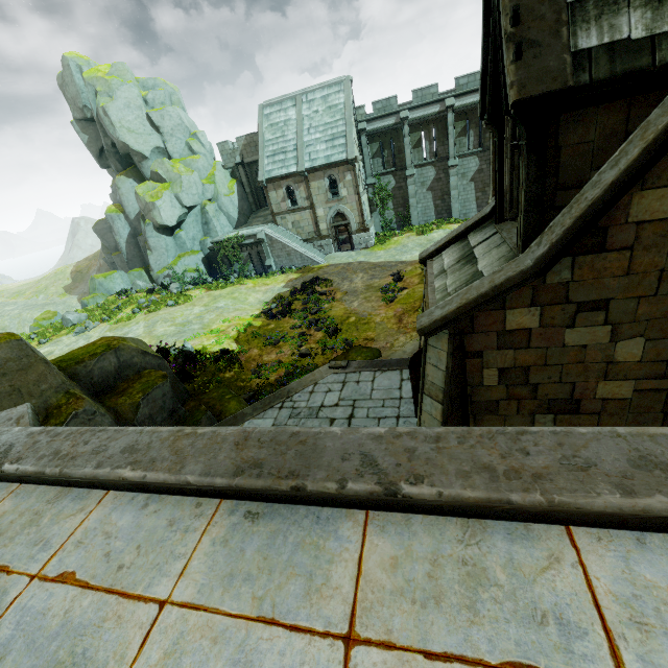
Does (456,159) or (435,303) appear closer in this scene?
(435,303)

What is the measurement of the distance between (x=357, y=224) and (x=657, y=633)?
30.5 m

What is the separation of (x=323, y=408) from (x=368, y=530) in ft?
28.7

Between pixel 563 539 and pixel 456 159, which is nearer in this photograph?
pixel 563 539

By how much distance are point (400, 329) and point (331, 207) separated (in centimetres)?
1750

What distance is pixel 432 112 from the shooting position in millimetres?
28203

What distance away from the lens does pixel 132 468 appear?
10.4ft

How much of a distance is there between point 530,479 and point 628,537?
0.57 m

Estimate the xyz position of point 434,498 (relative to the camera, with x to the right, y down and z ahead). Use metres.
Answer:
(0.68, 1.11, 2.25)

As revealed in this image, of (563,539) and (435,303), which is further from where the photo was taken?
(435,303)

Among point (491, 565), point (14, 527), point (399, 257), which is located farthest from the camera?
point (399, 257)

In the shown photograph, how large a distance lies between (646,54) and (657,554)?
6014mm

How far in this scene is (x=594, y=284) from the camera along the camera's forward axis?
18.0 feet

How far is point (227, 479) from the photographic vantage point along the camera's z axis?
2.78 metres

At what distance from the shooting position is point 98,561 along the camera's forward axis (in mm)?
2654

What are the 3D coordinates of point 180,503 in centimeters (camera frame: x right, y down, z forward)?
(-137, 151, 297)

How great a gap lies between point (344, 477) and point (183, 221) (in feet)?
115

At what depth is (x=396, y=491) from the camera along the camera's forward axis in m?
2.35

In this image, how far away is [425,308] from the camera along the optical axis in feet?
35.1

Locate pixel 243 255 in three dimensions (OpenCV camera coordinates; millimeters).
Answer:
(-8443, -7369, 31234)

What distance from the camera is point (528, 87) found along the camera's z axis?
4.72m

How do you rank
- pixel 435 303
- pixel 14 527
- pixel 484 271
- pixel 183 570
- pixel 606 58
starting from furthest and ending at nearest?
pixel 435 303 → pixel 484 271 → pixel 606 58 → pixel 14 527 → pixel 183 570

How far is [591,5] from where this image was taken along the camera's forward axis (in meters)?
4.57
